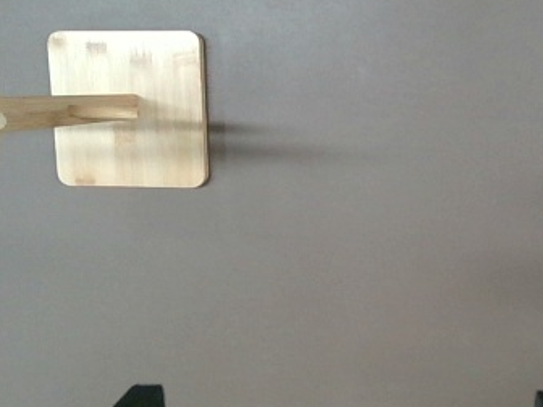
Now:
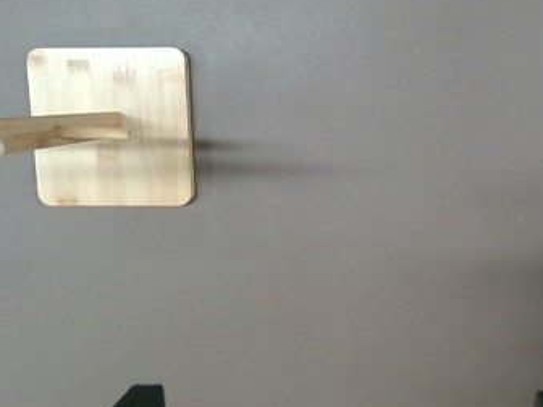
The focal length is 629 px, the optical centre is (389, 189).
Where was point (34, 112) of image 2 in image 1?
[54, 93]
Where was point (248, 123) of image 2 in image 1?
[261, 107]
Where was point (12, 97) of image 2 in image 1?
[33, 79]
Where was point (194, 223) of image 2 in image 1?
[208, 206]
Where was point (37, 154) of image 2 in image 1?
[57, 134]
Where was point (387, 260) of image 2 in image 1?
[397, 246]
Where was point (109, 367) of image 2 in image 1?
[124, 345]
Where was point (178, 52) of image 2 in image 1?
[193, 36]
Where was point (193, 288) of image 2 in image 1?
[206, 269]
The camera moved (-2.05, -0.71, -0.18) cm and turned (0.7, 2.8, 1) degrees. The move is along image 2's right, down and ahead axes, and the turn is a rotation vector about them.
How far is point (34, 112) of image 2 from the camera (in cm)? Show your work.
In image 1: (54, 93)
Lens distortion: small
With the camera's turn undone = (54, 93) rotated by (-0.7, -2.8, -1) degrees = (12, 105)
Disparity in x = 12 - 34 = -22 px
Pixels from centre = 12 - 389 = -377 px
Depth = (focal length * move right - pixels from centre * move ahead) / disparity = (629 * (-2.05) - (-377) * (-0.18)) / (-22) = (-1289.45 - 67.86) / (-22) = -1357.31 / (-22) = 61.7 cm
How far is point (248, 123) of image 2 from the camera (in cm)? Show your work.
In image 1: (261, 107)
Lens distortion: small
With the camera's turn undone = (261, 107) rotated by (-0.7, -2.8, -1) degrees = (227, 116)
Disparity in x = 227 - 248 = -21 px
Pixels from centre = 227 - 389 = -162 px
Depth = (focal length * move right - pixels from centre * move ahead) / disparity = (629 * (-2.05) - (-162) * (-0.18)) / (-21) = (-1289.45 - 29.16) / (-21) = -1318.61 / (-21) = 62.8 cm
